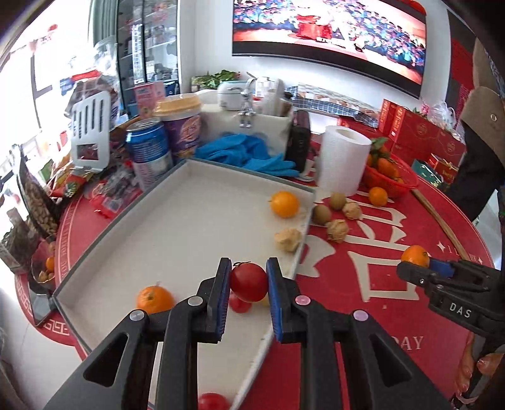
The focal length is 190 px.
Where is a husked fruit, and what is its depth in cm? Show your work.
Location: (288, 239)
Endpoints: (274, 240), (301, 240)
Apparent span = 301 − 274 = 27 px
Physical span ≈ 2.9 cm
Distance from the camera = focal length × physical span ÷ apparent span = 190 × 2.9 ÷ 27 = 20.4 cm
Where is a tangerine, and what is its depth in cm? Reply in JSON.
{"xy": [155, 298], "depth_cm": 13.7}
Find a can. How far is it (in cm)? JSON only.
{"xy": [150, 151], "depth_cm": 23.4}
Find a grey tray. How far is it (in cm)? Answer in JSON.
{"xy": [196, 164], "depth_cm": 29.6}
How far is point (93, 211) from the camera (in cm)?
25.5
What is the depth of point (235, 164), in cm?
30.1
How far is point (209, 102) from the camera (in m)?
0.327
